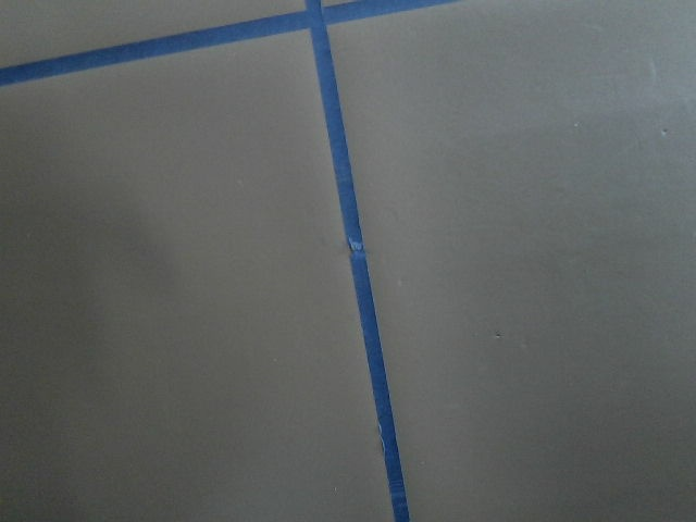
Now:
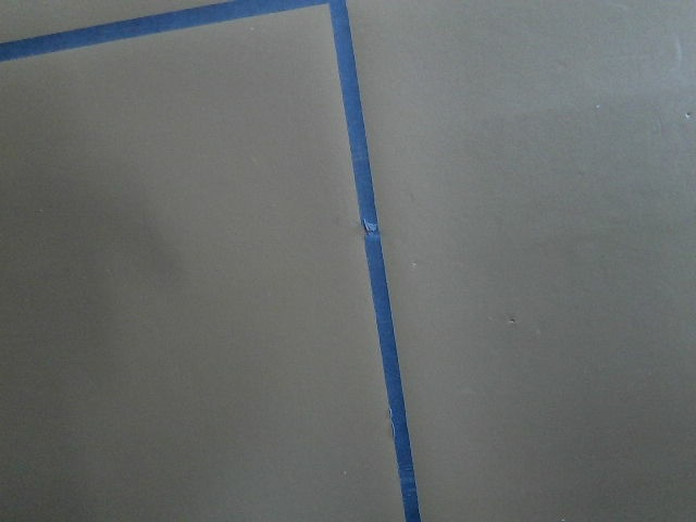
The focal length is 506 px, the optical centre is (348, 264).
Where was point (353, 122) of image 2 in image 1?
[337, 144]
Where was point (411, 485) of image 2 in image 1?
[402, 500]
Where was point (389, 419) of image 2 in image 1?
[378, 435]
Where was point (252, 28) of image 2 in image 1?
[235, 54]
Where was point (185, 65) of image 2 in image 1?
[169, 91]
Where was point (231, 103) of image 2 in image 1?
[215, 127]
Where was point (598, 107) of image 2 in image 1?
[576, 125]
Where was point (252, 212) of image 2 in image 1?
[239, 234]
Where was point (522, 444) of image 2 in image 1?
[510, 457]
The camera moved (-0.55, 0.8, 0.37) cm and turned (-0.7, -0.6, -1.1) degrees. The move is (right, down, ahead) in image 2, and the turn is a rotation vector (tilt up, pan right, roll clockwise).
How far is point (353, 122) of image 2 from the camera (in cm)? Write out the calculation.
Same point in image 1: (337, 144)
Lens distortion: small
With the camera's turn undone = (337, 144) rotated by (0.7, 0.6, 1.1) degrees = (345, 137)
Shift in y = 137 - 122 = 15 px
Pixels from centre = 137 - 264 = -127 px
Depth = (focal length * move down - pixels from centre * move ahead) / shift = (506 * 0.8 - (-127) * 0.37) / 15 = (404.8 - (-46.99)) / 15 = 451.79 / 15 = 30.1 cm
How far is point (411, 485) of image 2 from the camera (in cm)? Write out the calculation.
Same point in image 1: (402, 500)
Lens distortion: small
With the camera's turn undone = (402, 500) rotated by (0.7, 0.6, 1.1) degrees = (403, 494)
Shift in y = 494 - 485 = 9 px, too small to triangulate
Estimated depth ~ 32.9 cm
